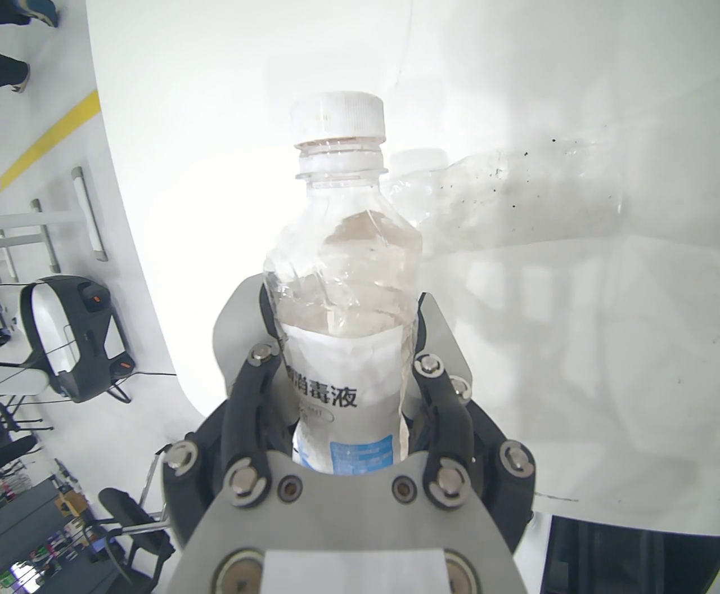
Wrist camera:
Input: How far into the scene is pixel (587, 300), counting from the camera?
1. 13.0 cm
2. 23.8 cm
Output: 1
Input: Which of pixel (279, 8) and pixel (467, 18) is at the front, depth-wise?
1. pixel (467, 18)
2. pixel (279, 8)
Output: 1
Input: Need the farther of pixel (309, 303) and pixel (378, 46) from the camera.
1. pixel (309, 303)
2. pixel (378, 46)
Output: 2
